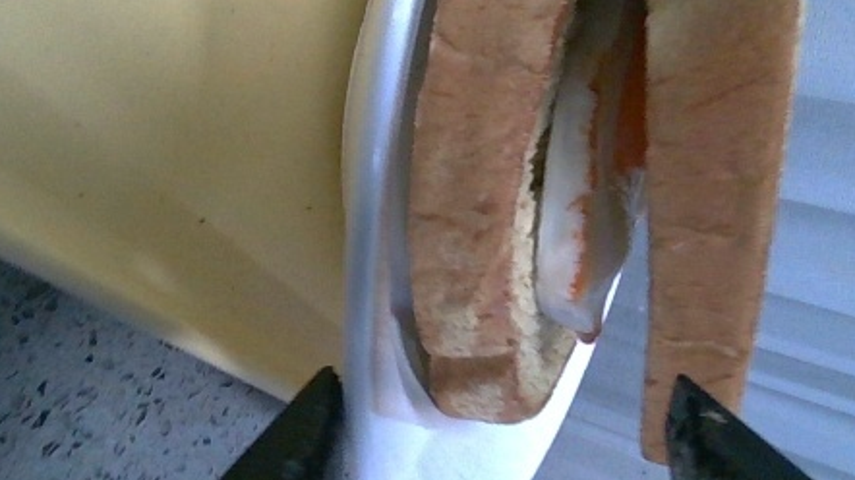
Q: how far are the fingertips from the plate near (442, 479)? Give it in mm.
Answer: Estimated at 62mm.
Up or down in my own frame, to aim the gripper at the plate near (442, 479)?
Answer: It's down in the gripper's frame.
